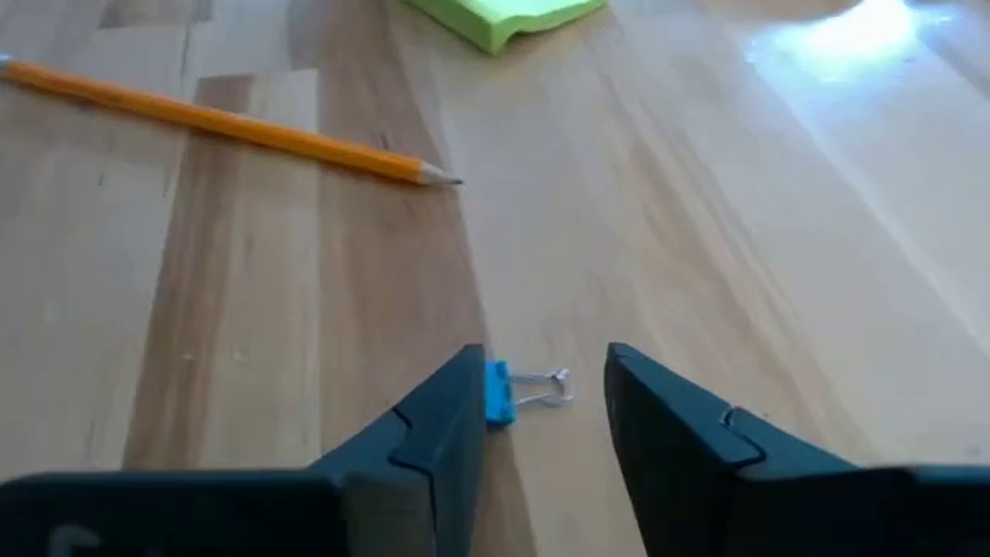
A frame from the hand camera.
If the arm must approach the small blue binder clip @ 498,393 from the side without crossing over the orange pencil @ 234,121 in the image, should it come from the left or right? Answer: right
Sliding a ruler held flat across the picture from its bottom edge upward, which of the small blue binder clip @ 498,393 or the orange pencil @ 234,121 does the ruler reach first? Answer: the small blue binder clip
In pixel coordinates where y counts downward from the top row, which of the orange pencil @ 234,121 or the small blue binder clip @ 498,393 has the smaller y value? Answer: the orange pencil
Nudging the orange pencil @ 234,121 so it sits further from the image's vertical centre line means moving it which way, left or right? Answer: left
